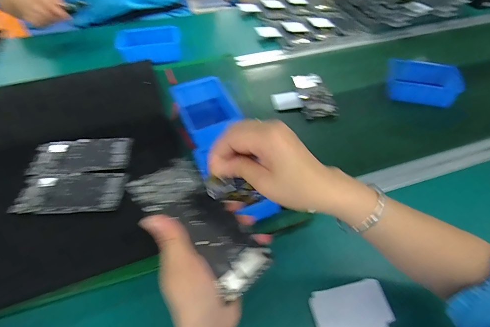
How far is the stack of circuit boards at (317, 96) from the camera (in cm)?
71.2
